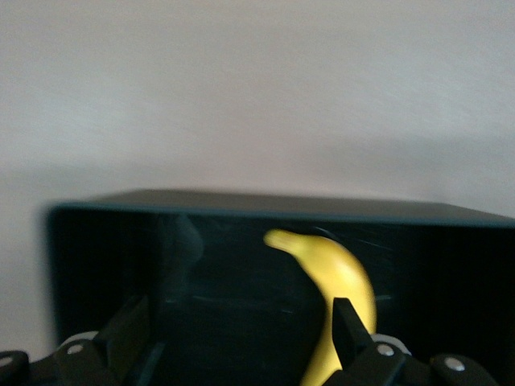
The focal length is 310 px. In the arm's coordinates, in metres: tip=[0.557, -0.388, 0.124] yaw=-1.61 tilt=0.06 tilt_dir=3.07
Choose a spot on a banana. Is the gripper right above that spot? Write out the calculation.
Banana: pixel (336, 273)
Where the gripper would land: (249, 242)
Offset right in the picture ≈ 0.073 m
Offset up in the picture ≈ -0.017 m
Picture right, in the arm's axes = (cos(yaw), sin(yaw)) = (cos(-1.61), sin(-1.61)) = (-0.039, -0.999)
Picture up, in the arm's axes = (-sin(yaw), cos(yaw)) = (0.999, -0.039)
Move = offset right × picture right + offset up × picture up = 0.073 × (-0.039, -0.999) + (-0.017) × (0.999, -0.039) = (-0.020, -0.072) m
Goal = tip + move = (0.557, -0.388) + (-0.020, -0.072) = (0.537, -0.460) m
Distance to move = √((-0.020)² + (-0.072)²) = 0.075 m
Lined up (within 0.02 m)? 0.075 ≥ 0.02, so no
